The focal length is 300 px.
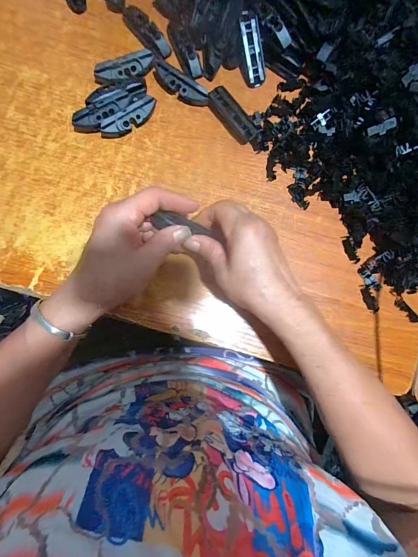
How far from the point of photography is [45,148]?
1.136 feet

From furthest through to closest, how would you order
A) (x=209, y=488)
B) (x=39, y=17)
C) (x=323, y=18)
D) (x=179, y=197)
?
(x=39, y=17)
(x=323, y=18)
(x=179, y=197)
(x=209, y=488)

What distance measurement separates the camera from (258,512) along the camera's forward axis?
0.200 m

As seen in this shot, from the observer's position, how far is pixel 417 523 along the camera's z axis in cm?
24.6

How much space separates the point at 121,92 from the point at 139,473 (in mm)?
373

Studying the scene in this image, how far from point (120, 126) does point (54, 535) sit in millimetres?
361

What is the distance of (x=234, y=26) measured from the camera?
0.342m

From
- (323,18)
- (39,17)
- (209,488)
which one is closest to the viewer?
(209,488)

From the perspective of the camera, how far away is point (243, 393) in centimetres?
37.3

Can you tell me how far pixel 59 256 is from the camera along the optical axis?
0.336 metres

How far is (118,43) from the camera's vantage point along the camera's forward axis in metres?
0.364

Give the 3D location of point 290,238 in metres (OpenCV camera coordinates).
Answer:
(0.099, -0.049, 0.361)

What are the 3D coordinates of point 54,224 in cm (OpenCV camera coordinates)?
(-17.7, -6.2, 33.9)

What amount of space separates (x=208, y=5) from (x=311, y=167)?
0.213m

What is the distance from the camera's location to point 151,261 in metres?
0.273

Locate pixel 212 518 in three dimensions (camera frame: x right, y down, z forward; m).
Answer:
(0.002, 0.148, 0.183)

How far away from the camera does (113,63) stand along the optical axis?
34.1cm

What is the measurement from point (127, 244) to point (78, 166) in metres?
0.161

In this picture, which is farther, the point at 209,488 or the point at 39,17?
the point at 39,17

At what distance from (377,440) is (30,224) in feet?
1.351

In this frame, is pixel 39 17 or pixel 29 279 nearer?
pixel 29 279

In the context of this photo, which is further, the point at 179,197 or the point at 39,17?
the point at 39,17

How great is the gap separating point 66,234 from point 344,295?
33.4 cm
